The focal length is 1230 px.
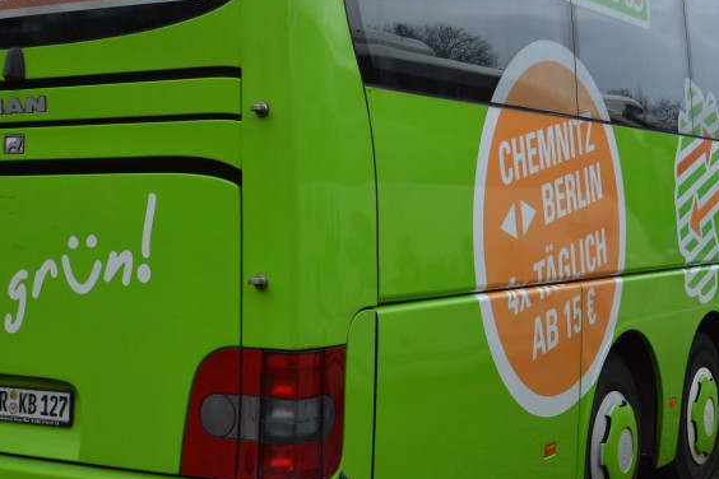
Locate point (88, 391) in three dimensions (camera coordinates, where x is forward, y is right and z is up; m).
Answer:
(4.23, -0.90, -0.51)

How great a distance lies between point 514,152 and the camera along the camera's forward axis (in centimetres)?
486

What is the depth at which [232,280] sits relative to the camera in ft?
12.8

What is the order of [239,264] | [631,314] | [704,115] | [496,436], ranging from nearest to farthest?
[239,264], [496,436], [631,314], [704,115]

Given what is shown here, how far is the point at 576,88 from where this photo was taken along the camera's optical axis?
5.42 metres

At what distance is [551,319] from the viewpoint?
512 cm

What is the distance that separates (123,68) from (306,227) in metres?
0.89

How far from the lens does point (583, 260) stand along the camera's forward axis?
17.7 ft

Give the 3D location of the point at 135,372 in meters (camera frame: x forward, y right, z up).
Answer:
(4.14, -0.73, -0.43)

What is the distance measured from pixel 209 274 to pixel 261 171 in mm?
387

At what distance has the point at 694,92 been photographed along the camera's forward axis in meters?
6.86

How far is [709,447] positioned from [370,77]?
4085 millimetres

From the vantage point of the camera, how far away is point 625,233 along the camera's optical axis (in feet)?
19.1

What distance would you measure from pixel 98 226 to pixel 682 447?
3.88 metres

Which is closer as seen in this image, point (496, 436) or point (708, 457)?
point (496, 436)

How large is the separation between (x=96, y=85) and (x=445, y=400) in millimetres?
1636

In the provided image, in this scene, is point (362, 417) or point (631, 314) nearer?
point (362, 417)

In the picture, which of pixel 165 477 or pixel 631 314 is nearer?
pixel 165 477

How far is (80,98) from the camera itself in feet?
13.9

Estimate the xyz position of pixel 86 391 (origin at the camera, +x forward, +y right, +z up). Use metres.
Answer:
(4.23, -0.91, -0.51)

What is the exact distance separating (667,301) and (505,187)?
1.90 m

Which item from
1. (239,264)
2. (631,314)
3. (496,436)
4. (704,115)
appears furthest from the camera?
(704,115)

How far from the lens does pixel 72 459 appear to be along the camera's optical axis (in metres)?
4.25
